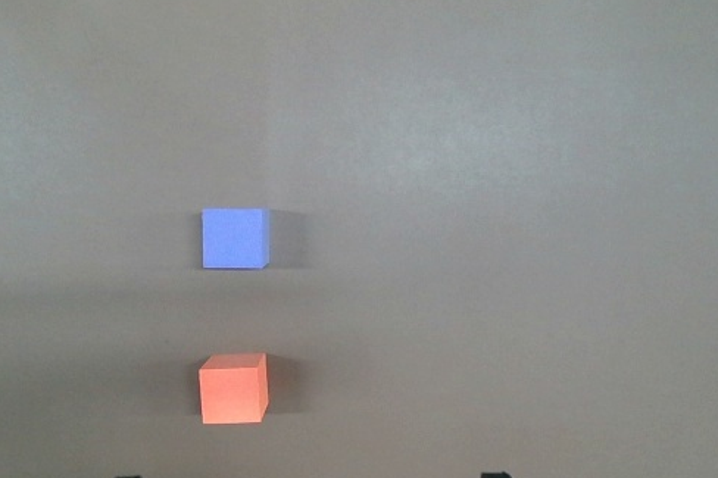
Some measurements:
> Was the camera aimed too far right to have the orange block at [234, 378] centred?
Yes
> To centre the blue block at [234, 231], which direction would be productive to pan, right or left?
Left
